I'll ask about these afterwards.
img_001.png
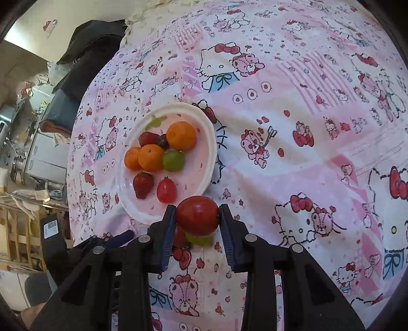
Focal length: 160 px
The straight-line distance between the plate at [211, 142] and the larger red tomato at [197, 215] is 12 centimeters.
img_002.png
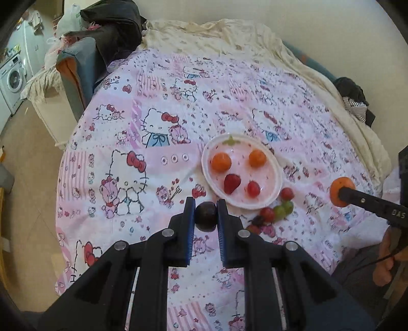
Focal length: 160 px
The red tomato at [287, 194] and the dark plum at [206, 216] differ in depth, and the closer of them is the dark plum.
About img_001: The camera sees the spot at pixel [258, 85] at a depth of 18 centimeters.
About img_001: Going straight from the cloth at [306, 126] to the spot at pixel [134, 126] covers 28 centimeters.
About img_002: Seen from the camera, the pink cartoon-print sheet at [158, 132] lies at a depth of 34 centimeters.
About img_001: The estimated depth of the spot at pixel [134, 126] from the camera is 28 centimeters.
